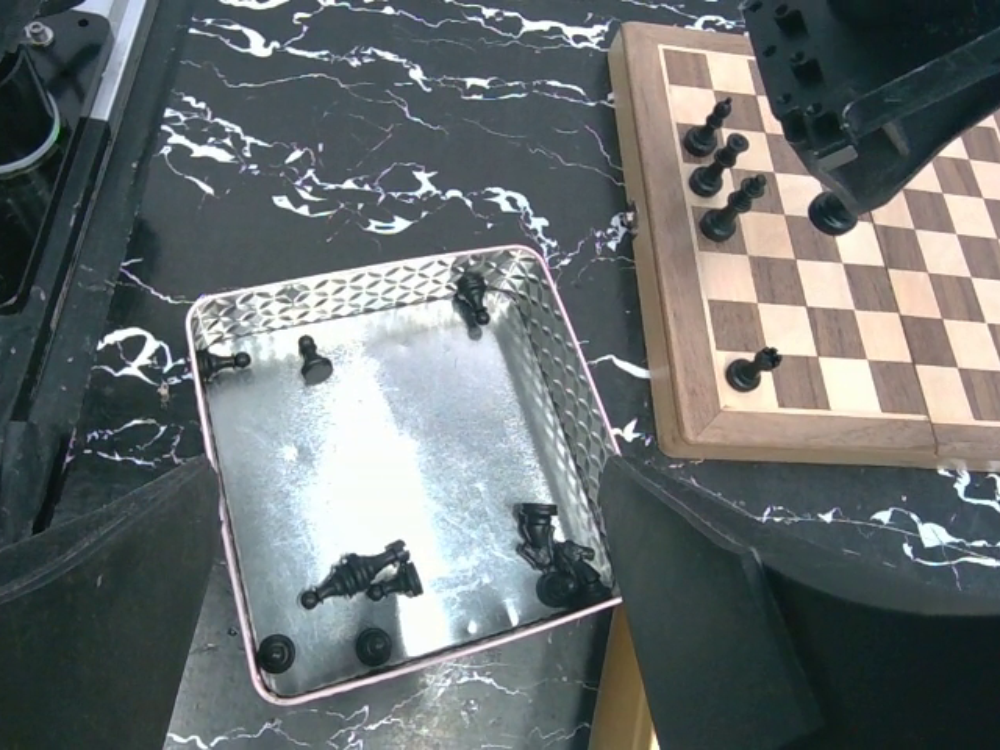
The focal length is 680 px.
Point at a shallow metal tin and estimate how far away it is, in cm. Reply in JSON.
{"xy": [450, 428], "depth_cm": 34.1}
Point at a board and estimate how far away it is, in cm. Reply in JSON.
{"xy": [919, 311], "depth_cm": 38.6}
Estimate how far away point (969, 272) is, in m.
0.40
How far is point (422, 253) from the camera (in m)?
0.38
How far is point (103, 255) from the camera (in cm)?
36.7
